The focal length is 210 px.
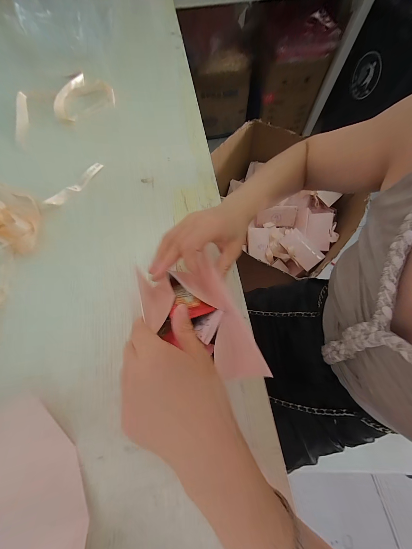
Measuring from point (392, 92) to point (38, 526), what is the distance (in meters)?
1.625

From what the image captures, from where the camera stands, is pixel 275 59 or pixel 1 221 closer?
pixel 1 221

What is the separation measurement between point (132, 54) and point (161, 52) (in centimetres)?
9.3

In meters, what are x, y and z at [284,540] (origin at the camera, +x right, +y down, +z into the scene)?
(0.051, 0.174, 0.138)

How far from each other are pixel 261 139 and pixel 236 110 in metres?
0.574

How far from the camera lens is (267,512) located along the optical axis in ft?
0.481

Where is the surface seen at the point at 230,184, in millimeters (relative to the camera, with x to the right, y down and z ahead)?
(125, -455, 1066)

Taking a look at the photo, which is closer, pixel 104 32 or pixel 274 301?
pixel 274 301

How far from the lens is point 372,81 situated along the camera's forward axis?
103.4cm

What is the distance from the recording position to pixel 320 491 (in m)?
0.849

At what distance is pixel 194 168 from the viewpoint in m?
0.419

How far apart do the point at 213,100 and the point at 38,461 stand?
1.579 meters

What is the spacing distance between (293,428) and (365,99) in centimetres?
148.5

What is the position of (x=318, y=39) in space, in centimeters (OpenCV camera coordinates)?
(52.3, -109.3, 98.5)

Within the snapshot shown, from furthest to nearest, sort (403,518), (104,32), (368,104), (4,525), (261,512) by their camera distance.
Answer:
(368,104) > (403,518) > (104,32) > (4,525) > (261,512)

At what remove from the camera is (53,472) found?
0.230m

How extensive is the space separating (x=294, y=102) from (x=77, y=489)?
174.6cm

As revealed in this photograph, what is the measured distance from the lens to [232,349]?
0.295 meters

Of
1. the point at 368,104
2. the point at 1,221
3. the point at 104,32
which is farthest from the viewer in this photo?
the point at 368,104

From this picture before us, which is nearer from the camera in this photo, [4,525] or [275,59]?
[4,525]

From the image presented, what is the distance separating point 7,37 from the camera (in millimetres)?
656

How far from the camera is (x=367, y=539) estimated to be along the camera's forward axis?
72.1 cm

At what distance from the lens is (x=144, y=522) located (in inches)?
8.96
